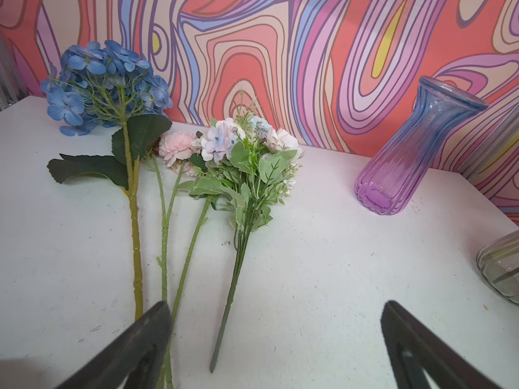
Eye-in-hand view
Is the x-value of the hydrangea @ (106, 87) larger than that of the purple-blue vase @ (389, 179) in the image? no
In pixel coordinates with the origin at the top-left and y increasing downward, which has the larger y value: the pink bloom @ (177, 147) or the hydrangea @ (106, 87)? the pink bloom
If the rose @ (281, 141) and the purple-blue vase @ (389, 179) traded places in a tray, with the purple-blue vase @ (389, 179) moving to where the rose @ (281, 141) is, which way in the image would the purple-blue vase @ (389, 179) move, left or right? left
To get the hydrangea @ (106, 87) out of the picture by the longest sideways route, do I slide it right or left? right
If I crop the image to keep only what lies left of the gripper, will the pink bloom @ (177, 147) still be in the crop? yes
